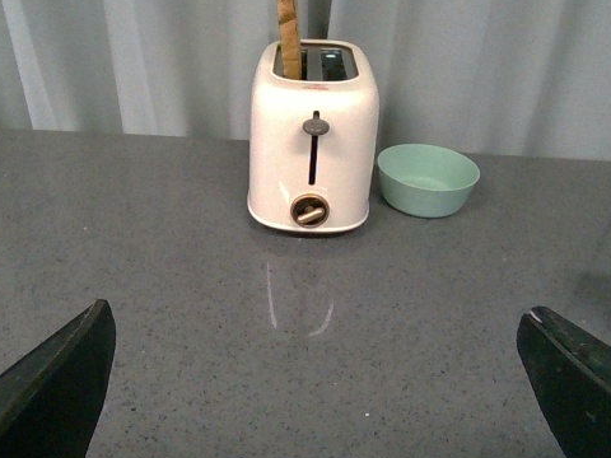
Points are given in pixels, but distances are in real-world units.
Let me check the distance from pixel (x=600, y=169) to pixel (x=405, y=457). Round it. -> approx. 58 centimetres
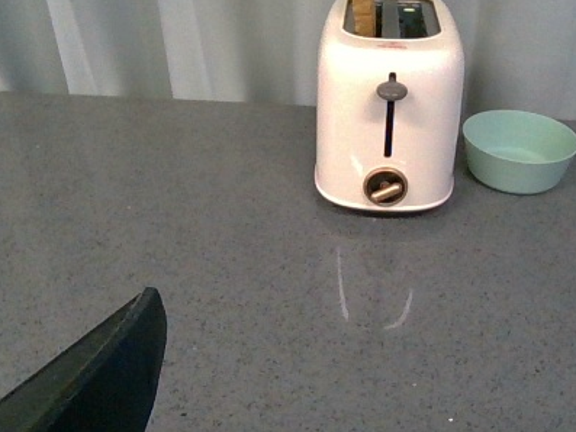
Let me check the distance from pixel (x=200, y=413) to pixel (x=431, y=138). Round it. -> approx. 29 centimetres
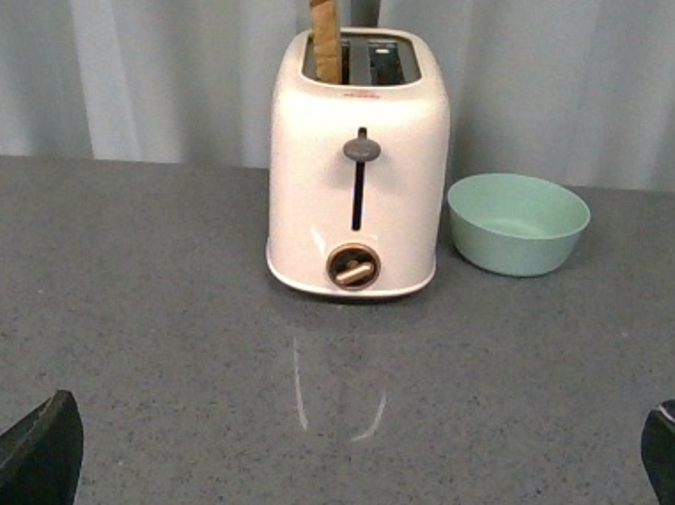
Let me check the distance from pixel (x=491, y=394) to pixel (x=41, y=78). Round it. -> approx. 59 centimetres
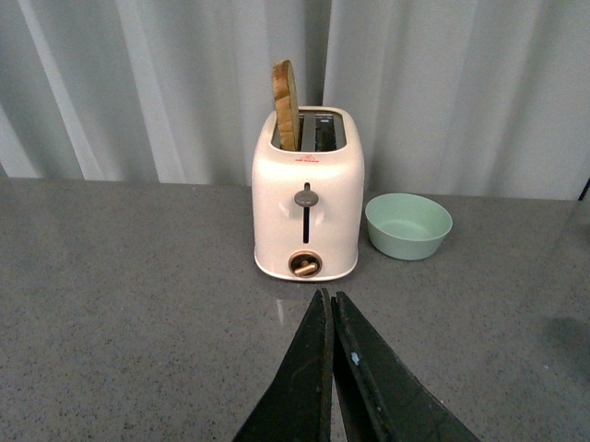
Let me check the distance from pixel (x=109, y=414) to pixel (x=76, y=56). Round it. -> approx. 54 centimetres
